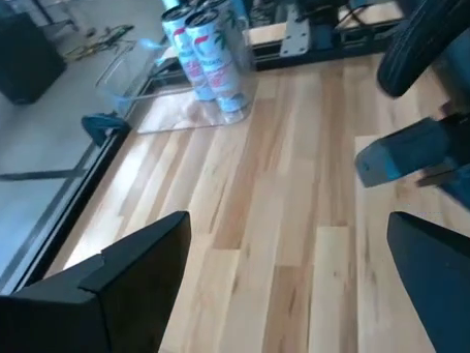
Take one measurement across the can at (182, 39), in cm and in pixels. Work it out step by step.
Physical span ≈ 15.3 cm
Edges: (175, 7), (197, 98)
Span in the image = √((197 − 175)² + (98 − 7)²) = 94 px
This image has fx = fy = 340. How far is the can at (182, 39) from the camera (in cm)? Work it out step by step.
Distance = focal length × physical span ÷ span in the image = 340 × 15.3 ÷ 94 = 55.3 cm
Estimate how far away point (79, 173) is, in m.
2.206
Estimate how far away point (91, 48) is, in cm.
360.1
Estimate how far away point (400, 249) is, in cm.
9.9
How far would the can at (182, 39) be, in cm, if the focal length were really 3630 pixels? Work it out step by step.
Distance = focal length × physical span ÷ span in the image = 3630 × 15.3 ÷ 94 = 590.8 cm
